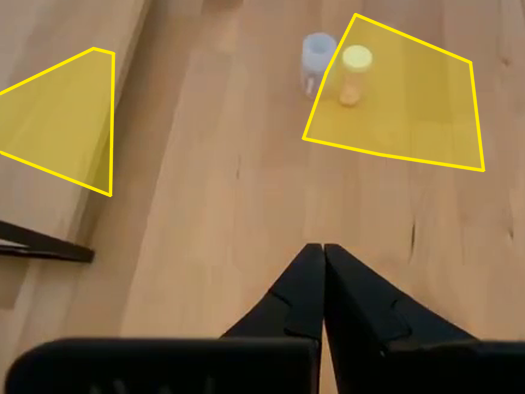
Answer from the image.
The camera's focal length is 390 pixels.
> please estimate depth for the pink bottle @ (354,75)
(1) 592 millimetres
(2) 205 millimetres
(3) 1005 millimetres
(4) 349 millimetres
4
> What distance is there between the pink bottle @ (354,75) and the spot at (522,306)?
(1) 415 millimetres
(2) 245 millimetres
2
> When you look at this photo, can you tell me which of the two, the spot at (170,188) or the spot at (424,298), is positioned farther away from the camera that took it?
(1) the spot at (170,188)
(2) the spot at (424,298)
1
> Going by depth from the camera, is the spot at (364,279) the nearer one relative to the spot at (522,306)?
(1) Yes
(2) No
1
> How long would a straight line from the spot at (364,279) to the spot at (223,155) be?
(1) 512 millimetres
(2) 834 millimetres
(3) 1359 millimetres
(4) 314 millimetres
4
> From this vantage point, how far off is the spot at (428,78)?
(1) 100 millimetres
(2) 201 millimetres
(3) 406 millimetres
3
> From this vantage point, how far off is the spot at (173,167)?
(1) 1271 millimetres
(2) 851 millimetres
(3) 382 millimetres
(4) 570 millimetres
3
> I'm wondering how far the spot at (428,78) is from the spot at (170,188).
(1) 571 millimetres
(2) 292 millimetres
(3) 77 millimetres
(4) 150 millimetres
2
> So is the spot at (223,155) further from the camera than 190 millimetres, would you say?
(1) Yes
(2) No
1
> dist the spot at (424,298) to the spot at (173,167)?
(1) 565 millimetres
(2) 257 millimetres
2
